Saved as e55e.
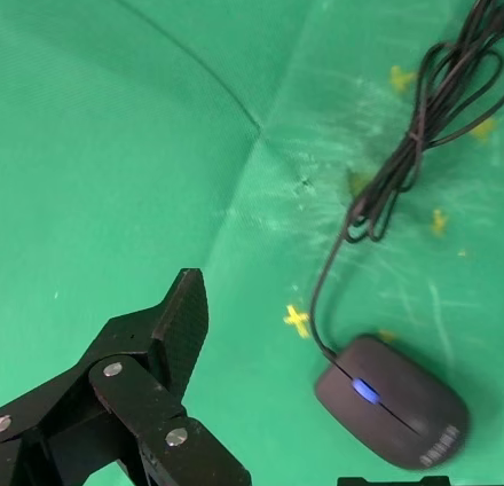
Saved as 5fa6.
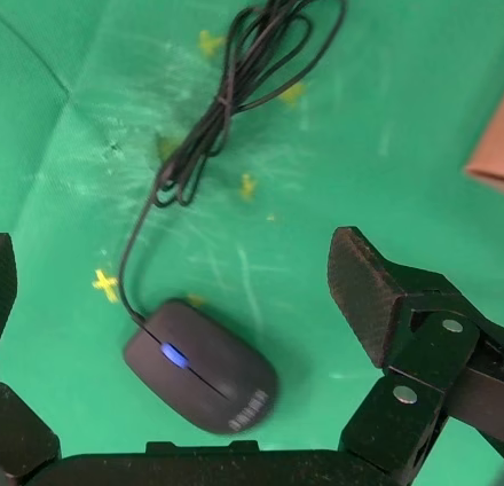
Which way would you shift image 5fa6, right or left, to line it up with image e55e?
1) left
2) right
2)
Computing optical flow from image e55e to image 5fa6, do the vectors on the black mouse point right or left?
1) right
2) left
2)
